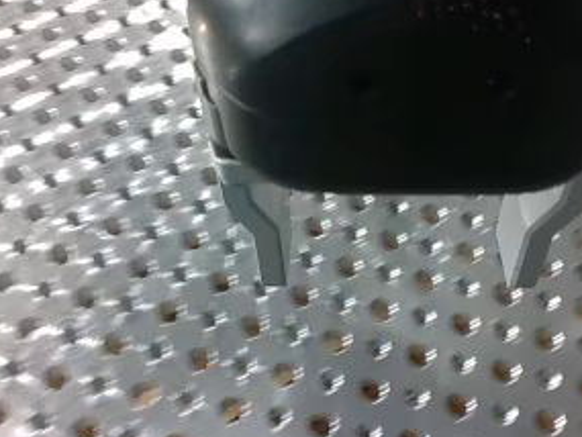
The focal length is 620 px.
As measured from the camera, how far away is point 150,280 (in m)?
0.221

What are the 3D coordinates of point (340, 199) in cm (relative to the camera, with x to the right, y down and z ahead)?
(1.9, -0.7, 23.5)

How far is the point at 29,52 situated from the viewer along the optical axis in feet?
0.902

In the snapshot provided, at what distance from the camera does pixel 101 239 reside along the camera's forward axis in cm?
22.9

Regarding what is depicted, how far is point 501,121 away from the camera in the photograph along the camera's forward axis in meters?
0.080

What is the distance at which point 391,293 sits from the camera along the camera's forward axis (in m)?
0.215

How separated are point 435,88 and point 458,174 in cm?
1.6

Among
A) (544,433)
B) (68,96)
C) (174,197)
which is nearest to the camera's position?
(544,433)

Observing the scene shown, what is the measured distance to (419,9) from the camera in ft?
0.229

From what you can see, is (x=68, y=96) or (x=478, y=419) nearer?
(x=478, y=419)

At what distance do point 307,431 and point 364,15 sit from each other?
15.1 centimetres

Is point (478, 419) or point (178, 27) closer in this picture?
point (478, 419)

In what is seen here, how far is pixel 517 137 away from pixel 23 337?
183 mm

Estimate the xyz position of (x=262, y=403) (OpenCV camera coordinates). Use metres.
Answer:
(-0.009, 0.059, 0.198)

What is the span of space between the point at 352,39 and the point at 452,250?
161 millimetres

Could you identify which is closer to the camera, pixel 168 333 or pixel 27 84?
pixel 168 333

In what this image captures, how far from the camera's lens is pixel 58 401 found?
0.201 metres

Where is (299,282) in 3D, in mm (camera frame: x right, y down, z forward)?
(3, 23, 218)

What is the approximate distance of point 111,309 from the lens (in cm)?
21.6

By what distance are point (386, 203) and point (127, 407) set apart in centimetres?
11.4

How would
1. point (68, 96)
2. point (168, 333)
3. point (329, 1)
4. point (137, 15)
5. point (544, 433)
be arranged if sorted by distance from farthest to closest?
point (137, 15)
point (68, 96)
point (168, 333)
point (544, 433)
point (329, 1)

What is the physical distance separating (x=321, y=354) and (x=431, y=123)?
0.449ft

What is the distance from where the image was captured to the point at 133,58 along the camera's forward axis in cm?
27.3
